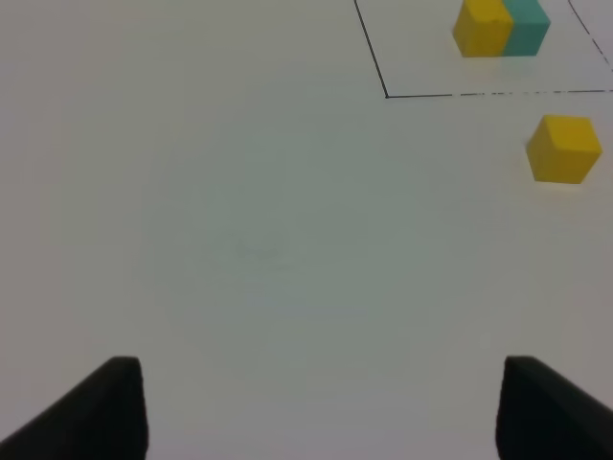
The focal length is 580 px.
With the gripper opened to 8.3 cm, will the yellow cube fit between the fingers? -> Yes
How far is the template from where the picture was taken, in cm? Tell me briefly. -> From the viewpoint of this photo, the template is 55.5 cm away.
